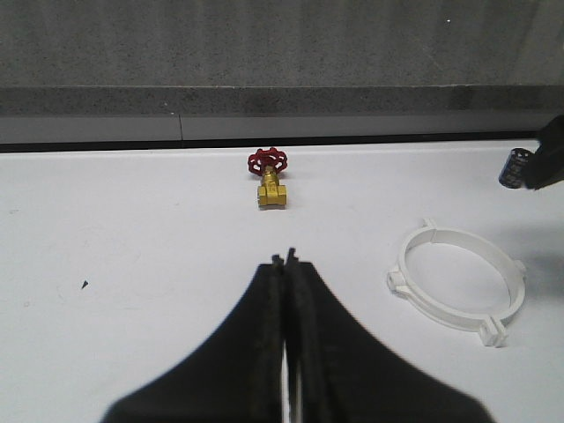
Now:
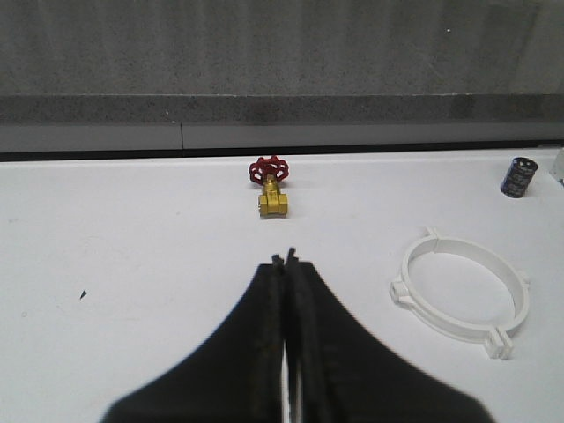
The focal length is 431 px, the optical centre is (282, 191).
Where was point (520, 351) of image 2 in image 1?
[514, 338]
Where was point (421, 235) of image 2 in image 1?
[419, 226]
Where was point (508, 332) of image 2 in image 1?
[502, 321]
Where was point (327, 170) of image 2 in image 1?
[326, 161]
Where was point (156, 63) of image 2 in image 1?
[155, 54]
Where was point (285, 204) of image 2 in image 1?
[283, 195]
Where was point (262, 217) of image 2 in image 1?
[261, 208]
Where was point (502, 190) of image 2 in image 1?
[500, 181]
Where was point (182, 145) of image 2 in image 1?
[181, 137]
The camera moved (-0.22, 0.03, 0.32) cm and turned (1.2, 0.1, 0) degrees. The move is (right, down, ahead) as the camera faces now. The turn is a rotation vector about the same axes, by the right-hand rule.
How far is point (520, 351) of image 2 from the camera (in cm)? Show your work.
Match in image 1: (514, 338)
Lens distortion: small
With the camera's turn undone = (514, 338) rotated by (-1.2, -0.1, 0) degrees = (515, 348)
Parallax in x = 515 - 520 = -5 px, too small to triangulate
Depth by eye ~ 40.2 cm
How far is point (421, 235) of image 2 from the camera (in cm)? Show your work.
Match in image 1: (419, 226)
Lens distortion: small
With the camera's turn undone = (419, 226) rotated by (-1.2, -0.1, 0) degrees = (418, 235)
Parallax in x = 418 - 421 = -3 px, too small to triangulate
Depth by eye ~ 51.7 cm
